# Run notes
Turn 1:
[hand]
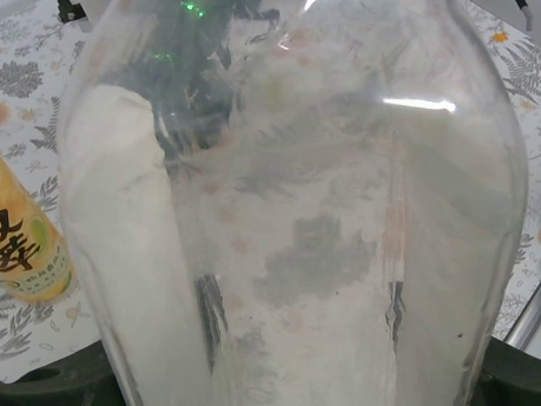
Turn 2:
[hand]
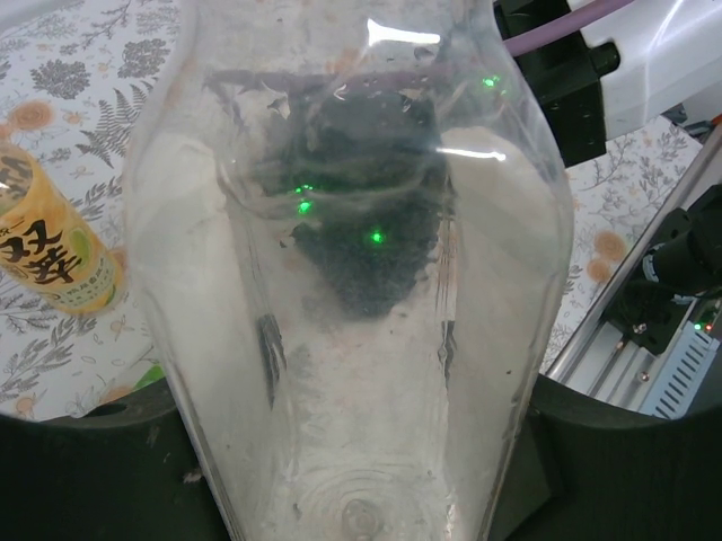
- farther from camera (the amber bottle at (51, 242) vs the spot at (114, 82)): The spot at (114, 82)
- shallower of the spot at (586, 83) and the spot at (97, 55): The spot at (586, 83)
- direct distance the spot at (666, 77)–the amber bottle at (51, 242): 34.7 centimetres
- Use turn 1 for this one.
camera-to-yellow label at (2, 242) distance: 32.9 centimetres
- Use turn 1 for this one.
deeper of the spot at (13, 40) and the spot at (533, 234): The spot at (13, 40)
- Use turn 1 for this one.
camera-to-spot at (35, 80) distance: 57.4 centimetres
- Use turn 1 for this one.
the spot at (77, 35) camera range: 61.5 centimetres
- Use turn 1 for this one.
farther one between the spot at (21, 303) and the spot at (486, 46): The spot at (486, 46)
